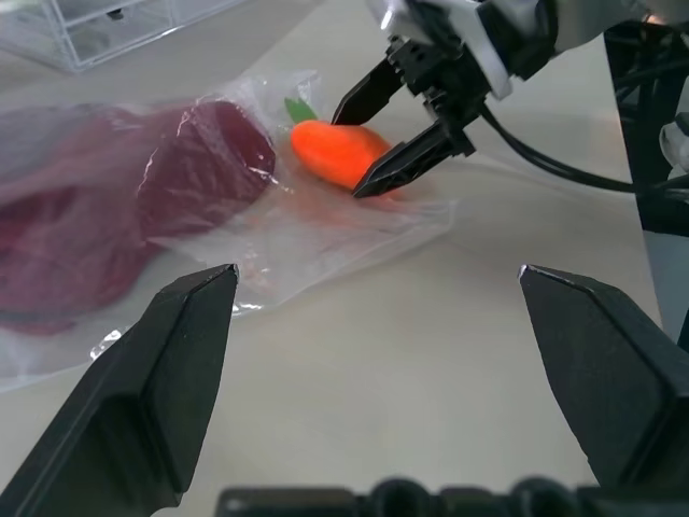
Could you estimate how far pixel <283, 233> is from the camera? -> 26.2 cm
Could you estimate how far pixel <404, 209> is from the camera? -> 27.3 cm
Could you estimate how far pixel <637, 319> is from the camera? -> 7.1 cm
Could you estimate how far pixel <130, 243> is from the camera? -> 22.5 cm
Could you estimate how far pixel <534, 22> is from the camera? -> 20.7 cm
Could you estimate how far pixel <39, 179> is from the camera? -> 20.4 cm
